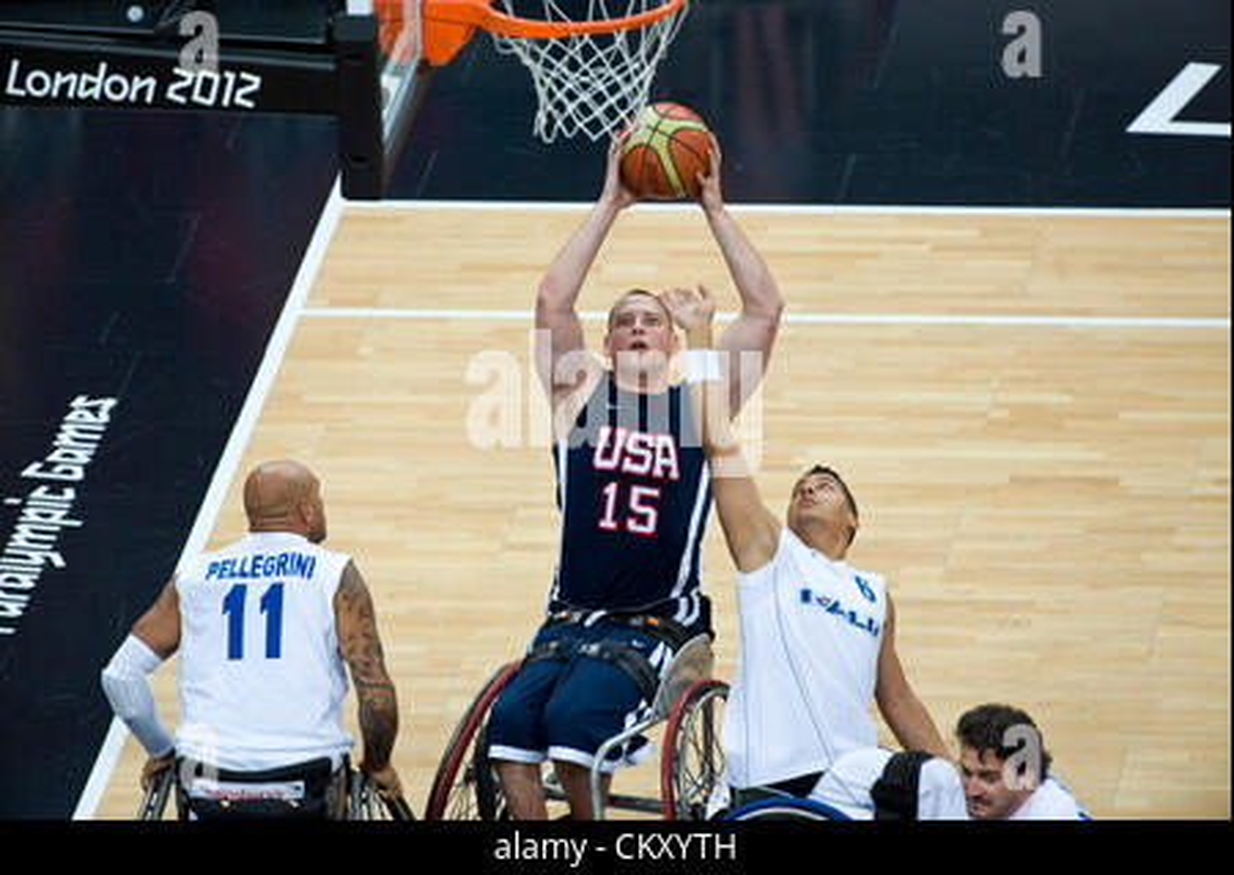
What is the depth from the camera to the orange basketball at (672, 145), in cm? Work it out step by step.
Edges: (666, 102), (666, 200)
True size across the line of sight ≈ 31.5 cm
Apparent size = 200 - 102 = 98 px
Focal length ≈ 4400 px
Depth = focal length × true size / apparent size = 4400 × 31.5 / 98 = 1414.3 cm
